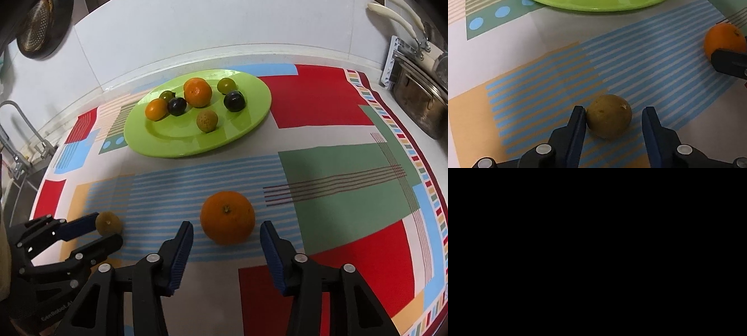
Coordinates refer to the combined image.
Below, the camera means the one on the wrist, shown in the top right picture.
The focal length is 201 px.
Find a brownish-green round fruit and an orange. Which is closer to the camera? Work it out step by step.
Brownish-green round fruit: at (609, 116), depth ≈ 10.9 cm
Orange: at (725, 41), depth ≈ 14.5 cm
Comparison: 10.9 < 14.5
Closer to the camera: brownish-green round fruit
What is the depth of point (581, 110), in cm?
11.4
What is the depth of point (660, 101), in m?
0.14
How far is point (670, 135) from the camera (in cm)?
8.9
